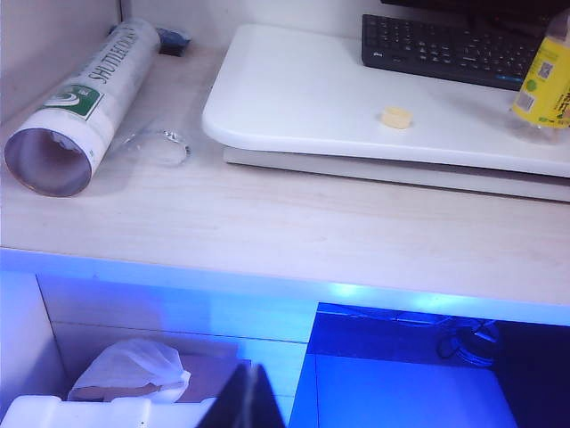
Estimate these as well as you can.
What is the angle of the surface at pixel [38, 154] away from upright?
~12°
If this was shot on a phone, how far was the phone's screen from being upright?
~36°
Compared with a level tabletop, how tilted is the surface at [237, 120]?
~2°
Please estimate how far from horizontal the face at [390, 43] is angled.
~16°
